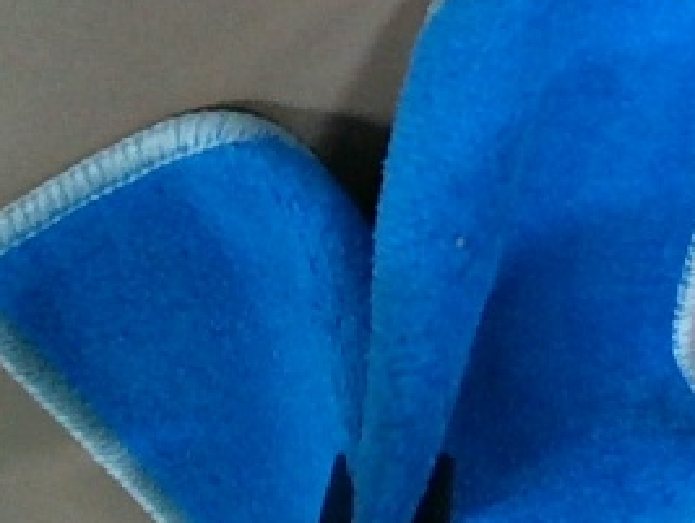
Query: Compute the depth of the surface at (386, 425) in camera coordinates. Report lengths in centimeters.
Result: Maybe 14 cm.
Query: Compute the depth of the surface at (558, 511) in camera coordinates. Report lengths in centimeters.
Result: Maybe 17 cm.
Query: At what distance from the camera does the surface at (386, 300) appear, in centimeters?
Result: 15 cm.
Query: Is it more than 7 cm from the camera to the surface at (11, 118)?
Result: yes
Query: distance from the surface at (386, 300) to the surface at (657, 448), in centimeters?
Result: Close to 6 cm.
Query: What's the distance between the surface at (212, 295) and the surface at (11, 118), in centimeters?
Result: It's about 4 cm.
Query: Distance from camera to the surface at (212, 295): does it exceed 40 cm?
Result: no
